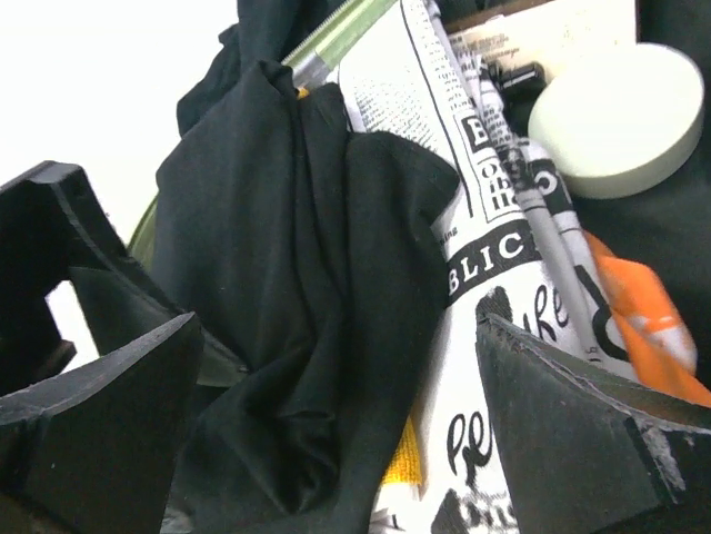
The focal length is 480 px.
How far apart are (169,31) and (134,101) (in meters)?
0.113

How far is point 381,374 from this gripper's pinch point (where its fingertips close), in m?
0.045

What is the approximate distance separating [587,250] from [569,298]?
0.031m

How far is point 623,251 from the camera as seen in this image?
233mm

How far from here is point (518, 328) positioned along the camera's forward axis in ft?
0.416

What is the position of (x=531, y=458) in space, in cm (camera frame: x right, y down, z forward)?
(3.9, 4.2, 10.6)

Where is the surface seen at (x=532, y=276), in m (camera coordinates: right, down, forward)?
(0.061, 0.003, 0.168)

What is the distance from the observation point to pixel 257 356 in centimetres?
20.3

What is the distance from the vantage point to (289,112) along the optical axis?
251 mm

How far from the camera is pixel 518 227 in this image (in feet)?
0.584

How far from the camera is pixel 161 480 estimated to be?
11.5cm

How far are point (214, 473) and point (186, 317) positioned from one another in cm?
8.9

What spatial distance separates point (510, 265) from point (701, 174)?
12.3cm

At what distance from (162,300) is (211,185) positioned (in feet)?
0.248

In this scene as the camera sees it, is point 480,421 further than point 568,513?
Yes

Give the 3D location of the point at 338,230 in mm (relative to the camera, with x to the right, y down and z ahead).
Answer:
(-8, -16, 214)

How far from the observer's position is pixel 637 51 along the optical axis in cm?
23.6

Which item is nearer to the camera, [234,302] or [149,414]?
[149,414]

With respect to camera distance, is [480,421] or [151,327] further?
[151,327]

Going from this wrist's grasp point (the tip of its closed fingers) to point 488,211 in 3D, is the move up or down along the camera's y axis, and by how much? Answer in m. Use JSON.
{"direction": "up", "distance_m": 0.039}

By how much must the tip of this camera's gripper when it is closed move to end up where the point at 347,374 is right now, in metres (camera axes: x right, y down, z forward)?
(0.003, 0.025, 0.039)

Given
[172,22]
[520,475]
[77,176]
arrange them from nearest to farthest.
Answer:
[520,475]
[77,176]
[172,22]

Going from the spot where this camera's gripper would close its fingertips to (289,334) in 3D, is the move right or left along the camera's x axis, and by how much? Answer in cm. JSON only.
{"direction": "left", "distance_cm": 2.1}

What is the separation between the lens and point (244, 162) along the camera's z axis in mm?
242

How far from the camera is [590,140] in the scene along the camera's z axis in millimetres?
233

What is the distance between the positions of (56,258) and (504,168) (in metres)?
0.197

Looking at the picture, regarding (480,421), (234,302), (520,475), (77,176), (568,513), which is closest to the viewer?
(568,513)
